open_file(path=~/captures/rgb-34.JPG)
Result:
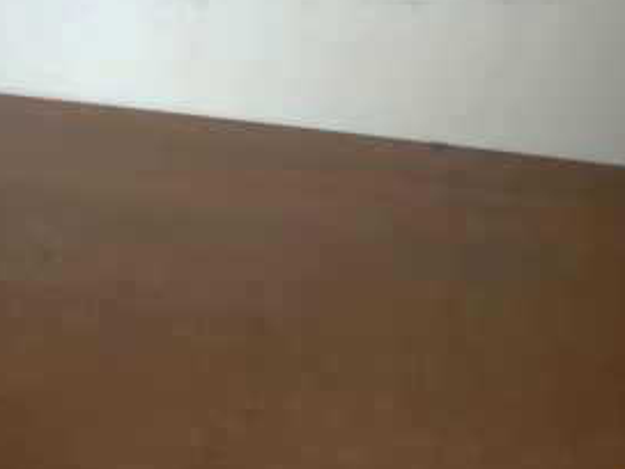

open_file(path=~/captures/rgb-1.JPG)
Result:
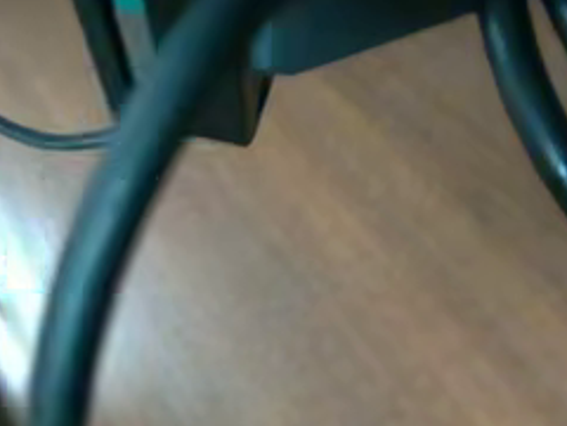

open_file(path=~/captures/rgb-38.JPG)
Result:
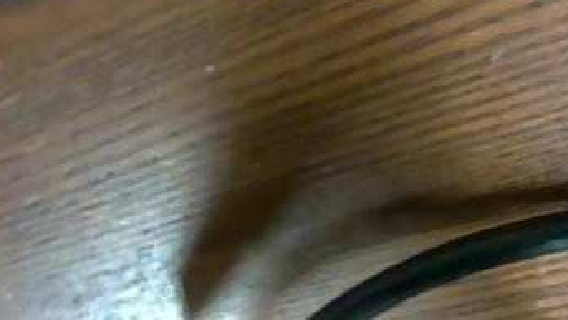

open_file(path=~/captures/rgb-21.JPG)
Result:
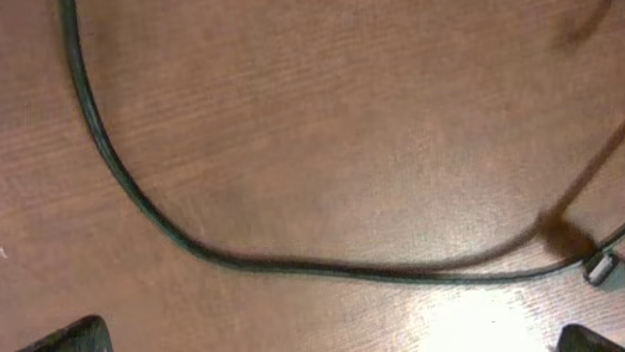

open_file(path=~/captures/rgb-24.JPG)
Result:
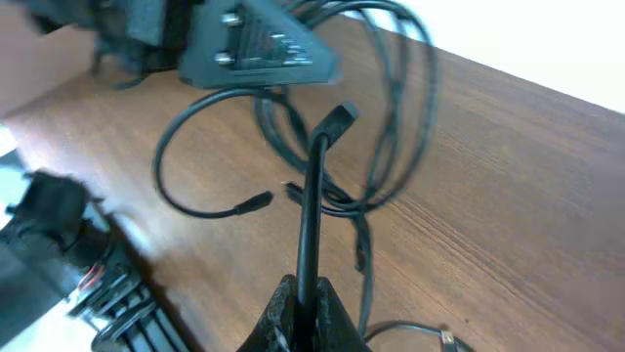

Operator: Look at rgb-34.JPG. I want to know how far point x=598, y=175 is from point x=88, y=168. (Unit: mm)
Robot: 402 millimetres
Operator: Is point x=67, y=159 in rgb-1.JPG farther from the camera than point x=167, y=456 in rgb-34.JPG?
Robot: yes
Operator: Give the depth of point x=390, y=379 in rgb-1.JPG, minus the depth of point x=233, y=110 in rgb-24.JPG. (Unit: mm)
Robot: -241 millimetres
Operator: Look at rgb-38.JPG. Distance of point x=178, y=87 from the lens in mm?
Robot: 82 millimetres
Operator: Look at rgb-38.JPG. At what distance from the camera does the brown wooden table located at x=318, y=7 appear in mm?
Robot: 72 millimetres
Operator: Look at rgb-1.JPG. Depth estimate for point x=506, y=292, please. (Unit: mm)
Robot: 440 millimetres
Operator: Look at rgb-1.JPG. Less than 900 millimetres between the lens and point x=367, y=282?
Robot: yes
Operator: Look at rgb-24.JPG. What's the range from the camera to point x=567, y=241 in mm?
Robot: 427 millimetres
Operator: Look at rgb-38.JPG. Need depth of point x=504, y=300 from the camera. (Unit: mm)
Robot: 86 millimetres
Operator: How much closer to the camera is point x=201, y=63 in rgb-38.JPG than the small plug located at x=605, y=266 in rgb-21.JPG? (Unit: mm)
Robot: 161 millimetres
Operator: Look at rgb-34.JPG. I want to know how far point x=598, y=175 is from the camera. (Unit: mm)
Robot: 616 millimetres
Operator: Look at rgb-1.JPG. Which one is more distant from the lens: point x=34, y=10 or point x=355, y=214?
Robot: point x=34, y=10
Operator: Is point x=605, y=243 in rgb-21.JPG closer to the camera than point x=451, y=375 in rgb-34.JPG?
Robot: yes
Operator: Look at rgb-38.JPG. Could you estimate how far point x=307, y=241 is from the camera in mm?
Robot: 89 millimetres
